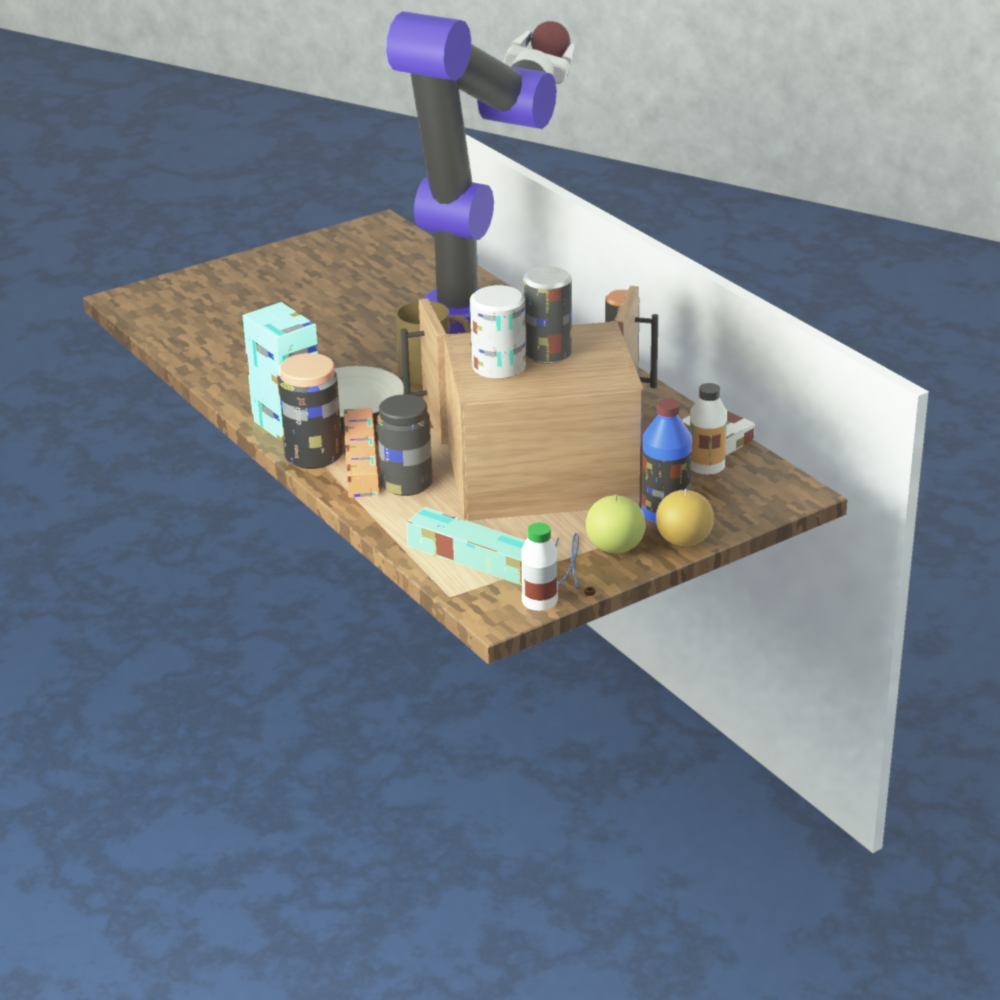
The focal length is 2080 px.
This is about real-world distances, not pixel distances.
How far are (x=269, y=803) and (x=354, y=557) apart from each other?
29.36 inches

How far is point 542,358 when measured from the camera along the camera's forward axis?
2.875 metres

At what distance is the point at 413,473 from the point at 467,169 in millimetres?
580

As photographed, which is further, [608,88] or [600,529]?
[608,88]

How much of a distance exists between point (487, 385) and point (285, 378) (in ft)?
1.009

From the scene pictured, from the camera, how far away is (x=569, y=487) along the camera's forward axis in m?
2.878

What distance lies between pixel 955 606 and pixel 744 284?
1.407 m

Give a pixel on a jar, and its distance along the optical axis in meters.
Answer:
(405,445), 2.893 meters

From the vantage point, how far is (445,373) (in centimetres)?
299.6

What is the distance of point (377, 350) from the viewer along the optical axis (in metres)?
3.321

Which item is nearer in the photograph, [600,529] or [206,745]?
[600,529]

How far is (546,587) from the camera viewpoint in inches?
105.57

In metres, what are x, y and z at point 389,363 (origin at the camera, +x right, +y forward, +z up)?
(-0.175, 3.282, 0.216)

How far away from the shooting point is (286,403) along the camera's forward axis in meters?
2.961

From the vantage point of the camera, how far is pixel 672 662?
367.0cm

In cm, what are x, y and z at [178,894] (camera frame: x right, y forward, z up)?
(-50.9, 328.5, -62.4)

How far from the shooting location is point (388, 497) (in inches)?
115.81

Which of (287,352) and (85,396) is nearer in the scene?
(287,352)
